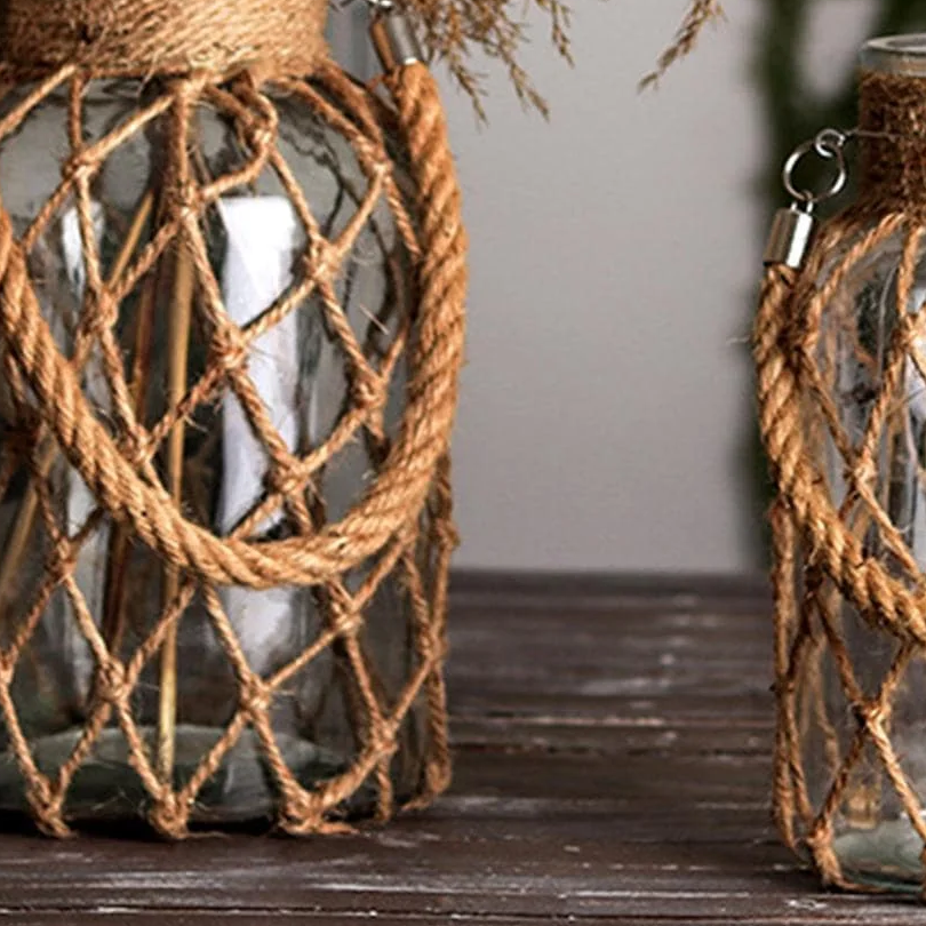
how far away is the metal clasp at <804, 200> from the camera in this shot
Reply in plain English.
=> Looks like 41.4 in.
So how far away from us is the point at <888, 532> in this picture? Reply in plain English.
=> Around 39.8 in.
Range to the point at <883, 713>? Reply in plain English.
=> Its depth is about 39.8 in.
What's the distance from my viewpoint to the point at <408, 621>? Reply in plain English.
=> About 42.9 in.
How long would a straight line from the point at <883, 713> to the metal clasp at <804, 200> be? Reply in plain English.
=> About 5.1 in, straight-line.
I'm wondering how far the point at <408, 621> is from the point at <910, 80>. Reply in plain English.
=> They're about 7.9 in apart.
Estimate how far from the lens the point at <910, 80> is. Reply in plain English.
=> It's 40.3 in away.
